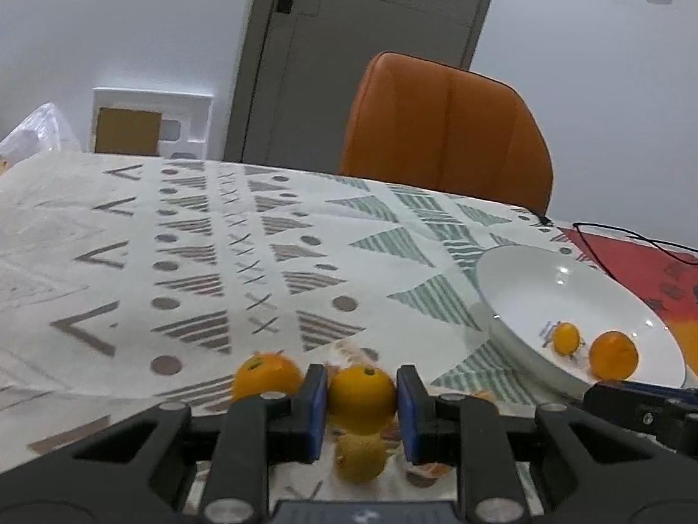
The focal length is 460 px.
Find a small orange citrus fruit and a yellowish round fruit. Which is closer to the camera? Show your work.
Small orange citrus fruit: at (362, 393), depth ≈ 13.1 cm
Yellowish round fruit: at (362, 457), depth ≈ 20.5 cm
Comparison: 13.1 < 20.5
Answer: small orange citrus fruit
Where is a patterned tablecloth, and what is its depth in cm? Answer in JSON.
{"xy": [60, 249], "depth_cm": 29.7}
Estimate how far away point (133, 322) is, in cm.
25.4
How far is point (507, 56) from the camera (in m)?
1.507
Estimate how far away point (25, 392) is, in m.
0.188
